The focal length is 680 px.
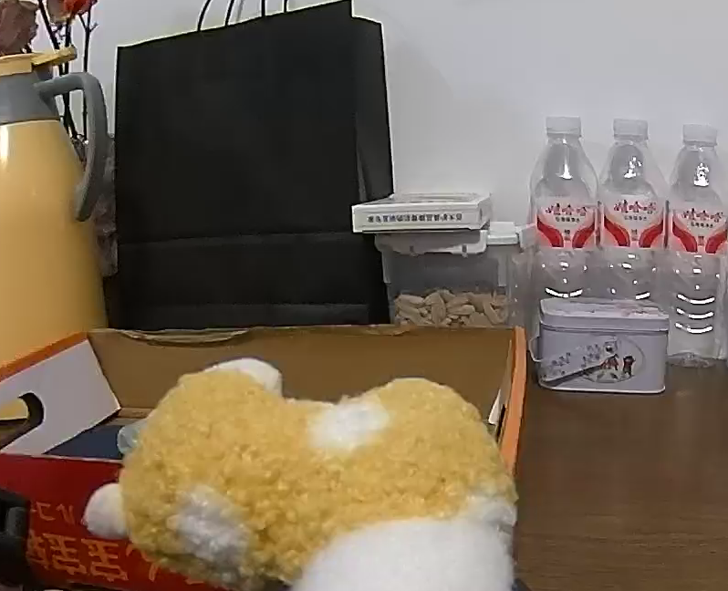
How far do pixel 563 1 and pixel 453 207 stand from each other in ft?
0.894

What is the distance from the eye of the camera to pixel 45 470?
25.0 centimetres

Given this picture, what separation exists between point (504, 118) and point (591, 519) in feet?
1.401

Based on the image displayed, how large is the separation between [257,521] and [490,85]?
1.895ft

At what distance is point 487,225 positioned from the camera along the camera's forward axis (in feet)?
1.750

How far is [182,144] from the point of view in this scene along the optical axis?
0.612 m

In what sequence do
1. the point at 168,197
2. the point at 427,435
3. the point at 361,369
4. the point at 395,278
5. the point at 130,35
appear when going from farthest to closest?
the point at 130,35 → the point at 168,197 → the point at 395,278 → the point at 361,369 → the point at 427,435

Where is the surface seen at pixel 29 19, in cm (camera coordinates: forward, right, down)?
(55.8, -31.6, -27.9)

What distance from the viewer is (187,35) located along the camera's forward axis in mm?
598

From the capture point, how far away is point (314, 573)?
117 mm

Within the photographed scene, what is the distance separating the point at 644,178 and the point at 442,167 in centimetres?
19.3

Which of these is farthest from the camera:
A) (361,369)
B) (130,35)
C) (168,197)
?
(130,35)

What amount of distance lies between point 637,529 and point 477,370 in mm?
160

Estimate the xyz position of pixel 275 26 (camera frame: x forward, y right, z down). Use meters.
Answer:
(0.564, -0.078, -0.240)

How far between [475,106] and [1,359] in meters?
0.485

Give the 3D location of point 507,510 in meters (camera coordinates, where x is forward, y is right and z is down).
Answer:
(0.132, 0.029, 0.043)

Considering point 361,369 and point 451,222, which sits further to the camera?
point 451,222

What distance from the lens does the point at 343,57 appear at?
542 mm

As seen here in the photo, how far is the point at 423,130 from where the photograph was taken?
0.657 meters

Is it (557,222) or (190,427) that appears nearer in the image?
(190,427)

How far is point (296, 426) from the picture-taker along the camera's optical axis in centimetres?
14.5

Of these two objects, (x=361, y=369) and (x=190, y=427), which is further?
(x=361, y=369)

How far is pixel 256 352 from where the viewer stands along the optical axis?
46.9cm
